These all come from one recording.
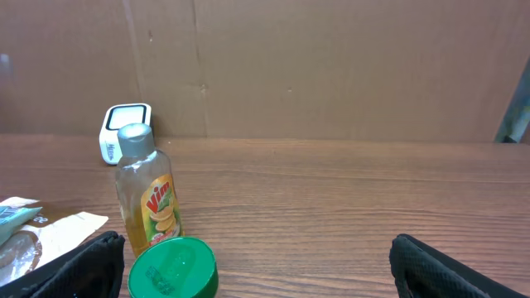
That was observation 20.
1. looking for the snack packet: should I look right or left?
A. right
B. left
B. left
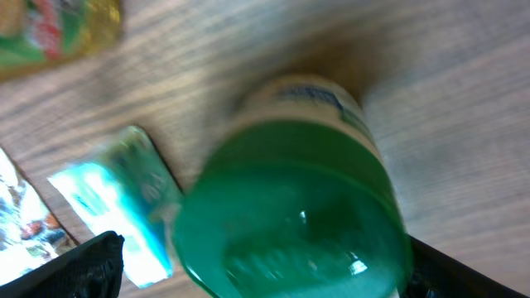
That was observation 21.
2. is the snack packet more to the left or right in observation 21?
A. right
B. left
B. left
